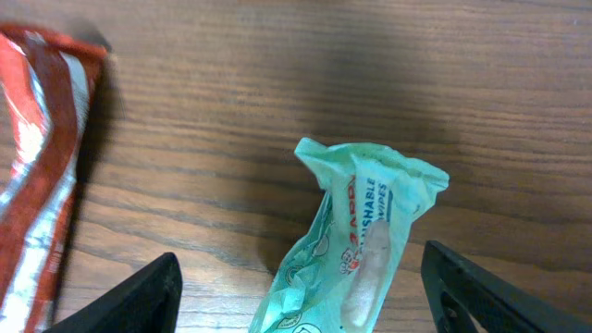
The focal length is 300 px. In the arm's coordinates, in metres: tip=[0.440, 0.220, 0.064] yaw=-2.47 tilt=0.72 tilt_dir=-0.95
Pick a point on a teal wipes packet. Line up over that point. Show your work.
Teal wipes packet: pixel (326, 296)
Spot straight below the gripper: (289, 268)
Offset right in the picture: about 0.016 m
Offset up in the picture: about -0.010 m
Picture right, in the arm's axes = (cos(yaw), sin(yaw)) = (cos(-2.47), sin(-2.47)) = (-0.783, -0.622)
Picture up, in the arm's axes = (-sin(yaw), cos(yaw)) = (0.622, -0.783)
Move = offset right * picture right + offset up * picture up = 0.016 * (-0.783, -0.622) + (-0.010) * (0.622, -0.783) = (-0.019, -0.002) m
Goal = tip + move = (0.440, 0.220) + (-0.019, -0.002) = (0.421, 0.218) m
Distance to move = sqrt((-0.019)^2 + (-0.002)^2) = 0.019 m
Already lined up (within 0.02 m)? 0.019 < 0.02, so yes
